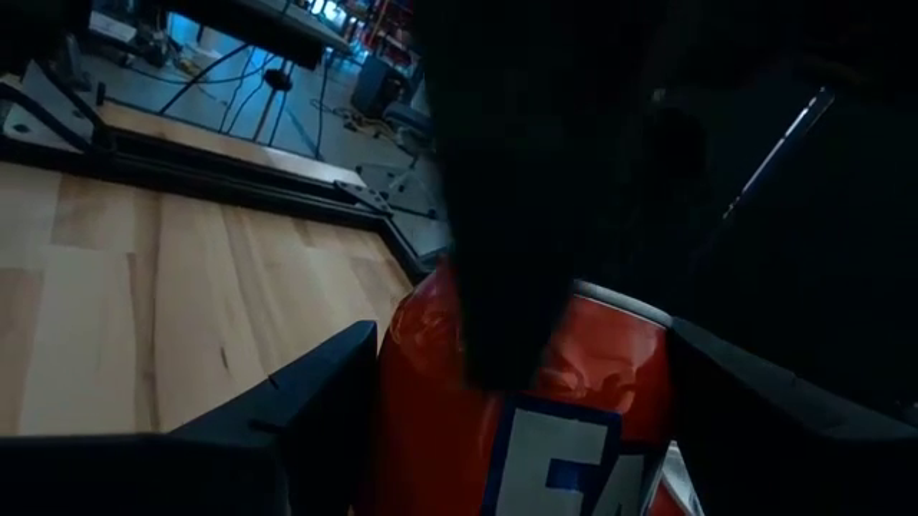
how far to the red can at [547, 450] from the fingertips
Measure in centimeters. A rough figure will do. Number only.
3
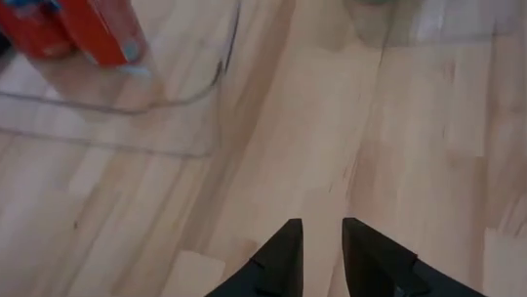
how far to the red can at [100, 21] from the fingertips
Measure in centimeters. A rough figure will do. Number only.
28
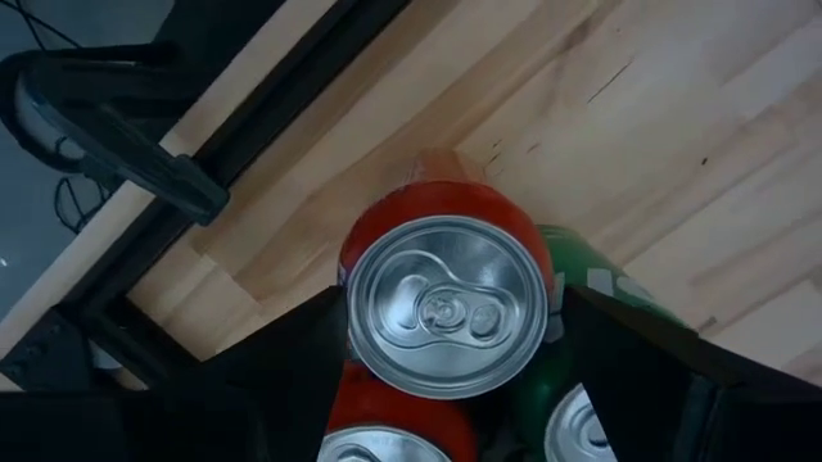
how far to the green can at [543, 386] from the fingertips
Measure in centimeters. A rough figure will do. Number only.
4
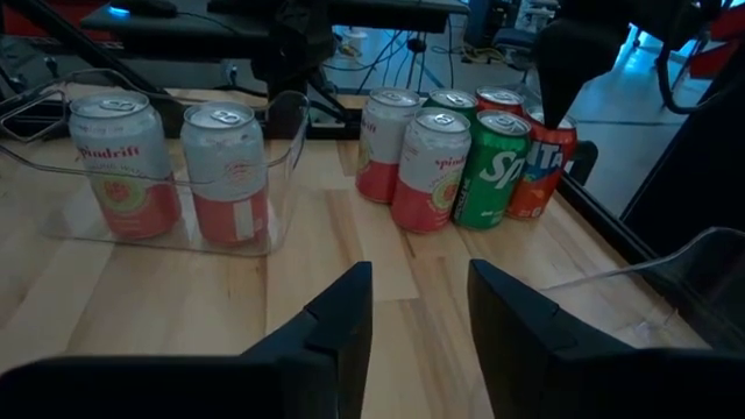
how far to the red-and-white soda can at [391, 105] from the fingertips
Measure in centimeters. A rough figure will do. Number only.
30
